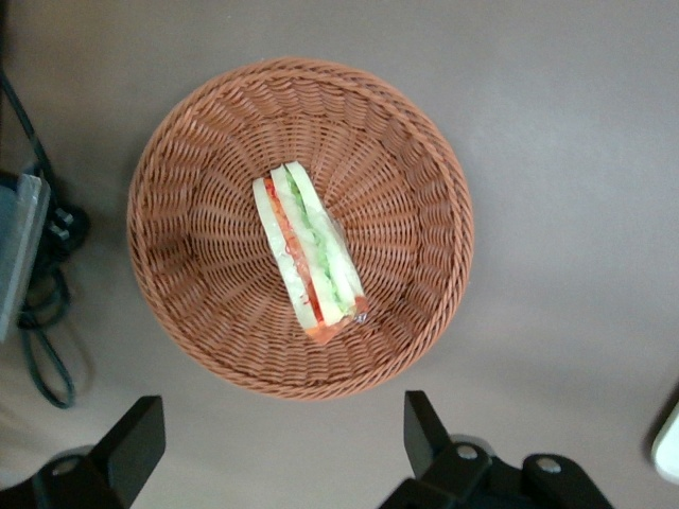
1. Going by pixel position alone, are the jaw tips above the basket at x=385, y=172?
No.
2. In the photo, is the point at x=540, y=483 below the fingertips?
Yes.
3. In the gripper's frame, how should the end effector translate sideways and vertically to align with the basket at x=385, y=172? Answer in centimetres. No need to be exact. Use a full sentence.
To center the basket at x=385, y=172 on the tool axis, the gripper moves 5 centimetres to the right and 10 centimetres up.
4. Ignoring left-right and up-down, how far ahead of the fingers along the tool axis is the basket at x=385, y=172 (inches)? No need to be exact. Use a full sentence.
The basket at x=385, y=172 lies ahead of the gripper tips, along the gripper axis, by 9 inches.
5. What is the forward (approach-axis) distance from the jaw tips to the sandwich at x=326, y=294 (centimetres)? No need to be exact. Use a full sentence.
Measured along the approach axis, the fingertips are short of the sandwich at x=326, y=294 by 13 centimetres.
